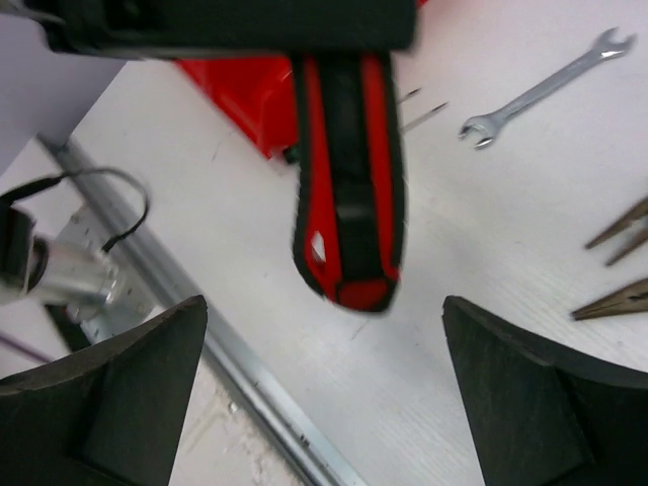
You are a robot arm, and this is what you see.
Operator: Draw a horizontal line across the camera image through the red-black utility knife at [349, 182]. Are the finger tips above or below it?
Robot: below
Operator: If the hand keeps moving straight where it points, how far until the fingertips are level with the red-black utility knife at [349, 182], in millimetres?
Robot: 18 mm
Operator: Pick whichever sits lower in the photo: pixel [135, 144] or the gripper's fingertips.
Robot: the gripper's fingertips
